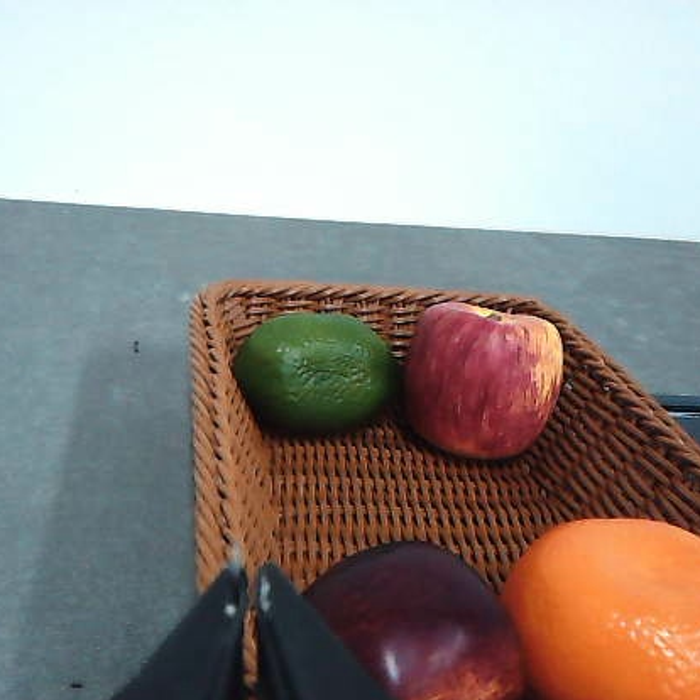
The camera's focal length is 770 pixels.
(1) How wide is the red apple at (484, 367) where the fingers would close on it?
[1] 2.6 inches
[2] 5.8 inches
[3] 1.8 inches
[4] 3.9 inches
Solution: [1] 2.6 inches
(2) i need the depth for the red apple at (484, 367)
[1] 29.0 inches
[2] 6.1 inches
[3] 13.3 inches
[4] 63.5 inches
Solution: [3] 13.3 inches
